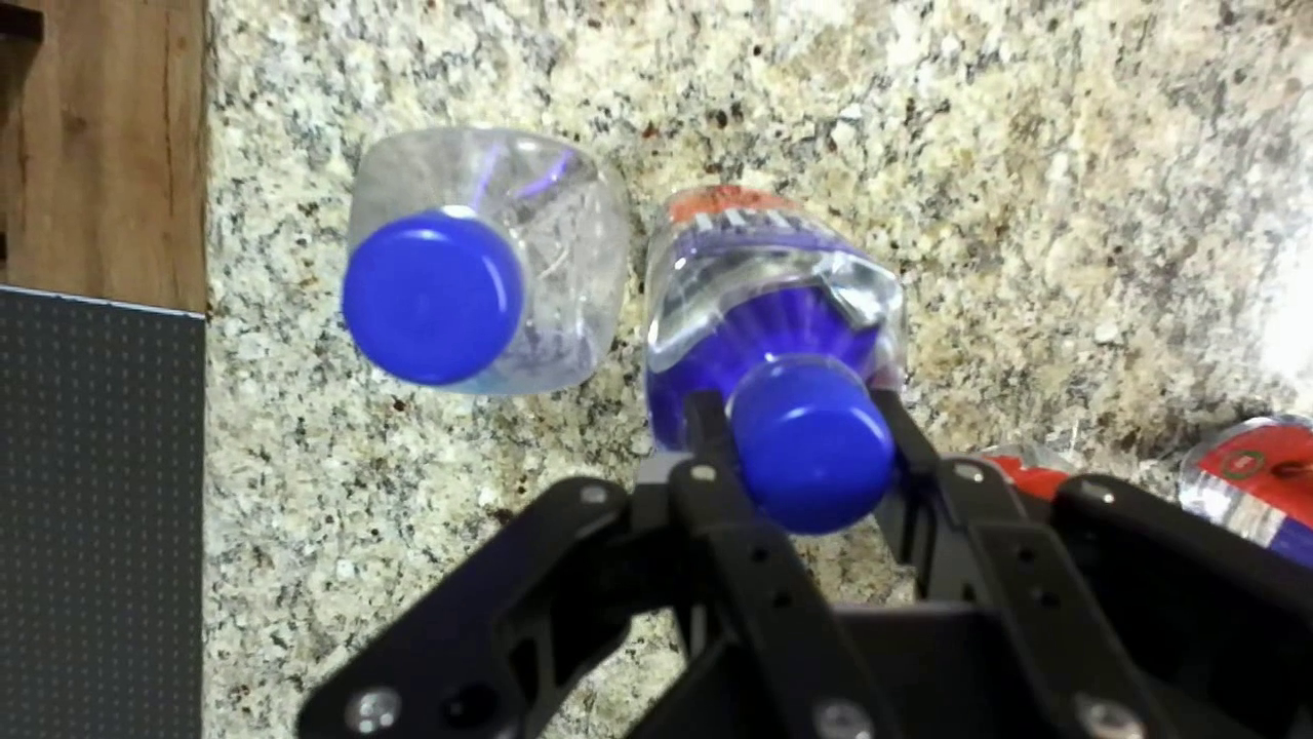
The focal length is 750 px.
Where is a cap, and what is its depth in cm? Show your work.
Position in the image: (814, 458)
Edge pixels: (789, 357), (838, 528)
Size in the image = √((838 − 789)² + (528 − 357)²) = 178 px
Physical size ≈ 3.4 cm
Depth = focal length × physical size / size in the image = 750 × 3.4 / 178 = 14.3 cm
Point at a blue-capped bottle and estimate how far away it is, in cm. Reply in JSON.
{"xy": [770, 268], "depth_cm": 16.5}
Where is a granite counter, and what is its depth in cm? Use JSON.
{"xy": [1047, 185], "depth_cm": 30.6}
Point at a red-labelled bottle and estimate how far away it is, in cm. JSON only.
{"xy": [1256, 473], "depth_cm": 29.9}
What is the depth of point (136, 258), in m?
1.15
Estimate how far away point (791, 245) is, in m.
0.17
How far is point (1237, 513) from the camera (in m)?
0.30
